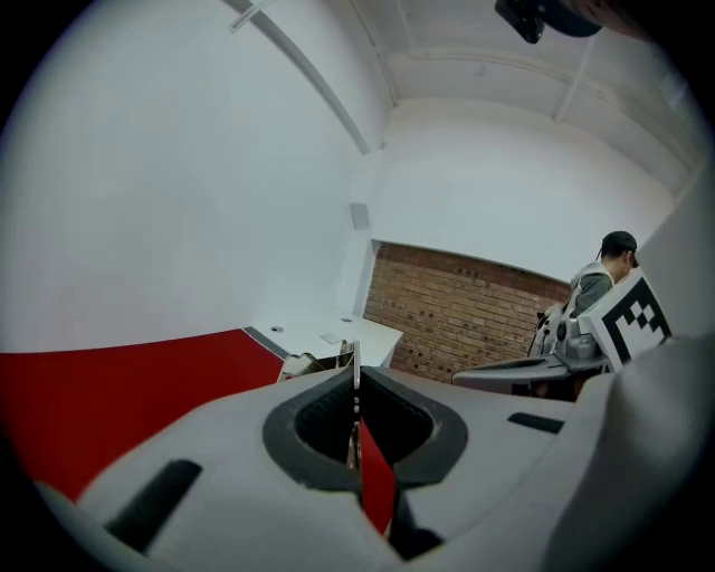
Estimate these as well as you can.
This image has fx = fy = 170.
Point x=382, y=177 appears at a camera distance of 53.3 inches.
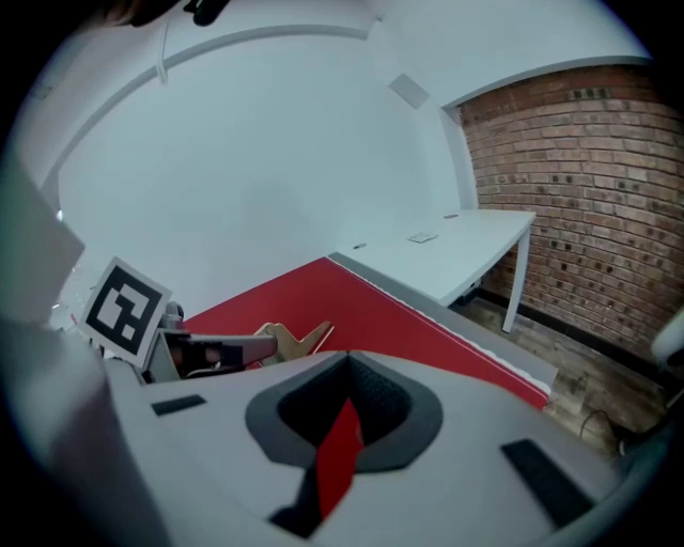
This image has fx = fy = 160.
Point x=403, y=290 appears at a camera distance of 13.4 inches.
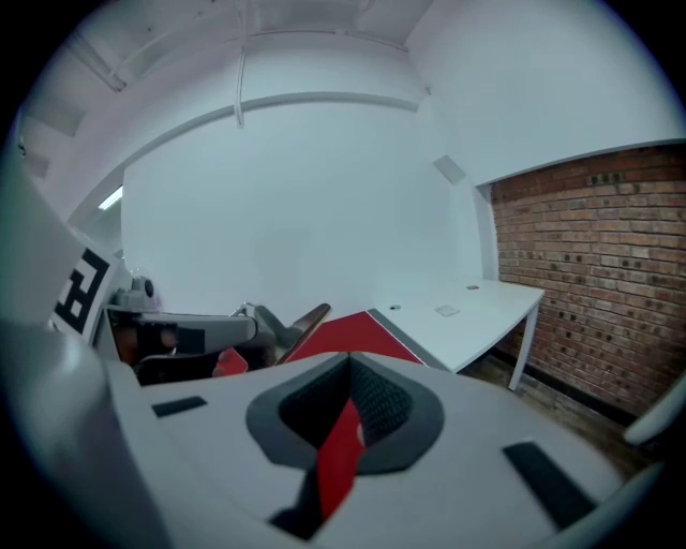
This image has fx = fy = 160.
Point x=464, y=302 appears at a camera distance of 29.0 inches.
